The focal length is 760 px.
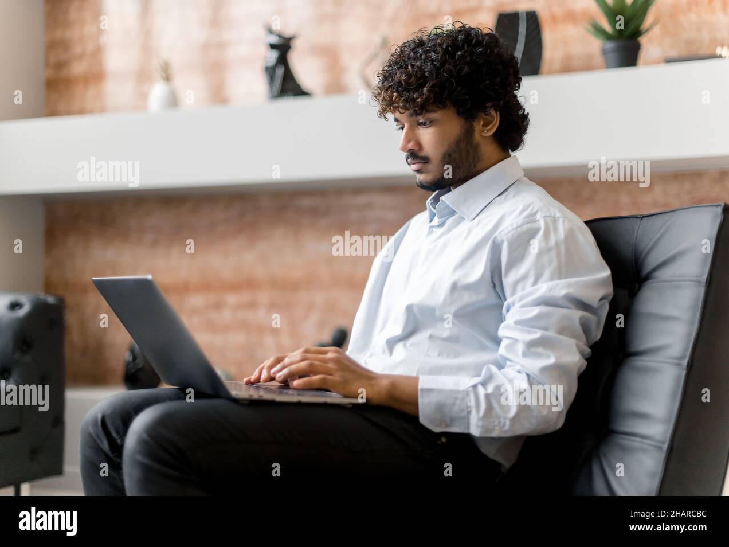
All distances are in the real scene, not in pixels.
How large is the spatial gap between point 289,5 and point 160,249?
1.12m

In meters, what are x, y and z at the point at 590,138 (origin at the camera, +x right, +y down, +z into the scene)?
(0.69, -0.41, 2.30)

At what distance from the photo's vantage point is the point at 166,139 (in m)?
2.79

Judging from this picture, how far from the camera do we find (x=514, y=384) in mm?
1132

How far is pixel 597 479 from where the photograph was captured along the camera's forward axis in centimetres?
116

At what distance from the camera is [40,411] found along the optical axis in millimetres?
2353

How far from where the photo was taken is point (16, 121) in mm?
3011

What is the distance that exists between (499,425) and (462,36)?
780 mm

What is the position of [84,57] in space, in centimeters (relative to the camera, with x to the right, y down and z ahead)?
(-123, -95, 333)

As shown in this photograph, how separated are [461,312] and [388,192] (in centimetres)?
163

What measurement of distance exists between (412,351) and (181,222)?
205cm

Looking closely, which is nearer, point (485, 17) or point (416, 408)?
point (416, 408)

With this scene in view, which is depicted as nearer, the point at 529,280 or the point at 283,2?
the point at 529,280

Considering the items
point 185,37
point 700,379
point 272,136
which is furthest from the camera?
point 185,37

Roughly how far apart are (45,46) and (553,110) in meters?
2.32

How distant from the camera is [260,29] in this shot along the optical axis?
3.04 m

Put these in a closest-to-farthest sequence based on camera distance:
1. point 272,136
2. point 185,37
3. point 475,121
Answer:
point 475,121 < point 272,136 < point 185,37

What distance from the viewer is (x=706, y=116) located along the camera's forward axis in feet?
7.15

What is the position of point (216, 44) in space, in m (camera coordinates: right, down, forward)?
(-0.60, -0.94, 3.10)

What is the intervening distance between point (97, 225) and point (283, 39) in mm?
1185

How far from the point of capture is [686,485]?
43.6 inches

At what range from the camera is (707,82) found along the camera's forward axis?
2.18 metres
